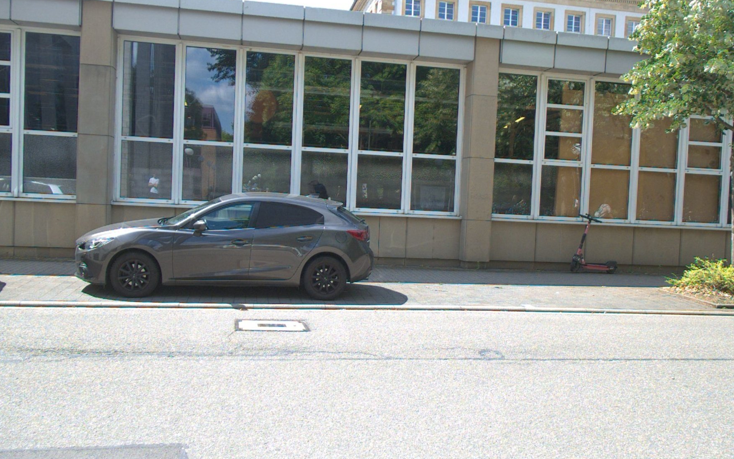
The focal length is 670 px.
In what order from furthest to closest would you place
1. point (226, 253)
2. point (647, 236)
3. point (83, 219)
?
point (647, 236) → point (83, 219) → point (226, 253)

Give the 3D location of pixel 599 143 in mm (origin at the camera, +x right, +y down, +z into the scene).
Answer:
(5251, -1844, 15090)

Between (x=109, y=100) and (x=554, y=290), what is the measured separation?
347 inches

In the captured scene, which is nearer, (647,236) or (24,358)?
(24,358)

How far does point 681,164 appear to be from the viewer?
1536 cm

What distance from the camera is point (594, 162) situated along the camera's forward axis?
15.1 meters

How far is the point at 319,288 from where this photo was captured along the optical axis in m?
9.93

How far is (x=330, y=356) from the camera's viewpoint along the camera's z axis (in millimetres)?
6623

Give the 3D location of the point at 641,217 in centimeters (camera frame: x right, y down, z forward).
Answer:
(632, -25, 1536)

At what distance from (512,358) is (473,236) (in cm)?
748

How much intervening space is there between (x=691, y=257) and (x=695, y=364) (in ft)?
31.2

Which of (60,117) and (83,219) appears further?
(60,117)

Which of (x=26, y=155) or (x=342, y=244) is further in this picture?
(x=26, y=155)

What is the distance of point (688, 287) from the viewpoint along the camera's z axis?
39.9ft

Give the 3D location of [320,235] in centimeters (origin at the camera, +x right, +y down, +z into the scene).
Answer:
(-67, 8, 975)

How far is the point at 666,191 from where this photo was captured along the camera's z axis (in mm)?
15416

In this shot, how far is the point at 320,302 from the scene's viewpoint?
9.76 metres

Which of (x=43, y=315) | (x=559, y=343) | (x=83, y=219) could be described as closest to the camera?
(x=559, y=343)

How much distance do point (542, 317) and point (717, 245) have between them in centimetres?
835

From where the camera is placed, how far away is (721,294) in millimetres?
11721

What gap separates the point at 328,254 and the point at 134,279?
276 centimetres

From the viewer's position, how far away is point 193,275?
374 inches

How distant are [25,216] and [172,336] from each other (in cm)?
724
